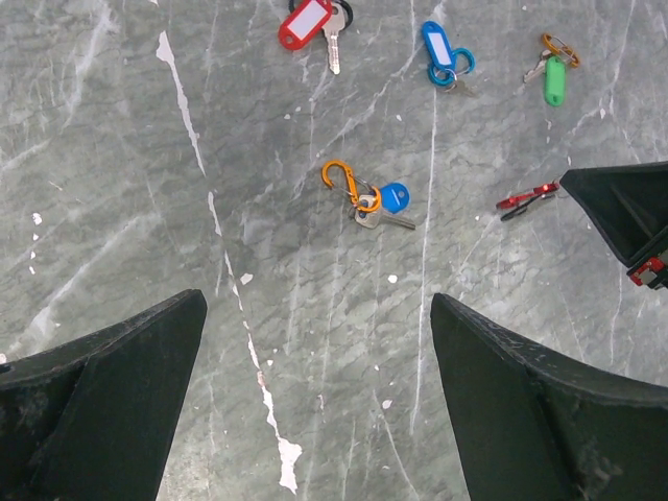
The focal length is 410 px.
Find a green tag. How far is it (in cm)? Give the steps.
Pixel: (555, 68)
Endpoints: (554, 56), (554, 105)
Size in the image = 105 - 56 = 49 px
Physical size ~ 4.8 cm
Distance from the camera = focal length * physical size / size in the image = 410 * 4.8 / 49 = 40.2 cm
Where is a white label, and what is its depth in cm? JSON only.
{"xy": [303, 25], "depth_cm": 30.0}
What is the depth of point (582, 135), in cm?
40.4
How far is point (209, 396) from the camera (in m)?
0.27
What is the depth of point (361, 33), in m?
0.33
